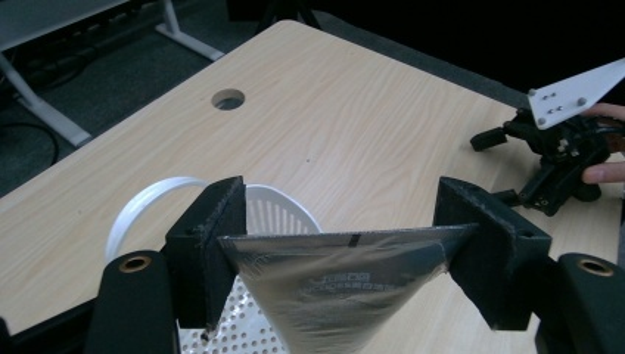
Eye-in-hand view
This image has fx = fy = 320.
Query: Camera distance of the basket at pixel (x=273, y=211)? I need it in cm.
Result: 28 centimetres.
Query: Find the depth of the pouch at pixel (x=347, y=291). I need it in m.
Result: 0.08 metres.
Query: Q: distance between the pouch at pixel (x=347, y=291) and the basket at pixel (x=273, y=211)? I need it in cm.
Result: 21 centimetres.
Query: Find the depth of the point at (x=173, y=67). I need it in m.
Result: 1.60 metres.
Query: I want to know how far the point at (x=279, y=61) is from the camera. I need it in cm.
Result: 54 centimetres.
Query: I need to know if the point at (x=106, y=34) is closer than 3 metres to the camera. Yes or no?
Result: Yes.
